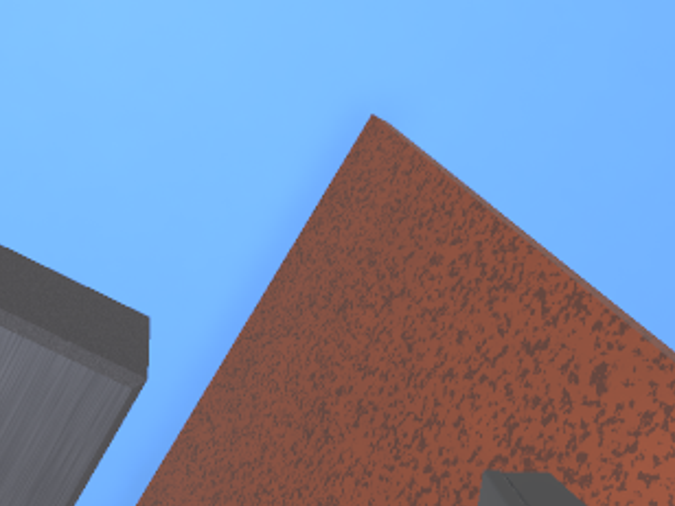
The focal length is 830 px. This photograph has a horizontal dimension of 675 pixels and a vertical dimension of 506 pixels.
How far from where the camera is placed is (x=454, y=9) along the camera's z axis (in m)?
0.91

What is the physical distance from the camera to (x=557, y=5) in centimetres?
93.1

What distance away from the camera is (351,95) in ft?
3.02

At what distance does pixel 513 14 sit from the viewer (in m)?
0.93

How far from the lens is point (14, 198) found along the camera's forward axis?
0.89m

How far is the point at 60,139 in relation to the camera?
0.87 meters
